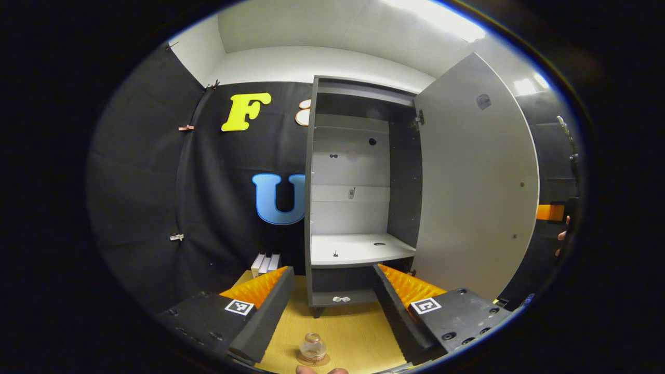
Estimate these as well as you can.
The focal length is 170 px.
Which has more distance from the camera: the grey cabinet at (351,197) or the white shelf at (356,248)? The grey cabinet
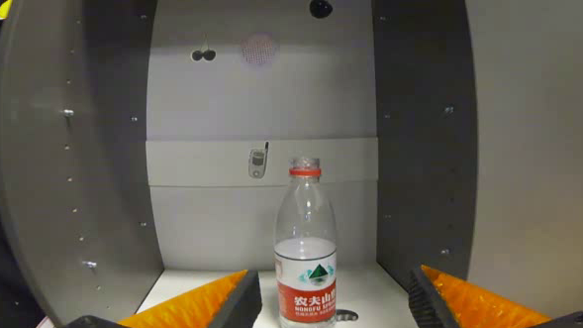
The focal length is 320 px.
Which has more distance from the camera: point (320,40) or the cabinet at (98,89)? Point (320,40)
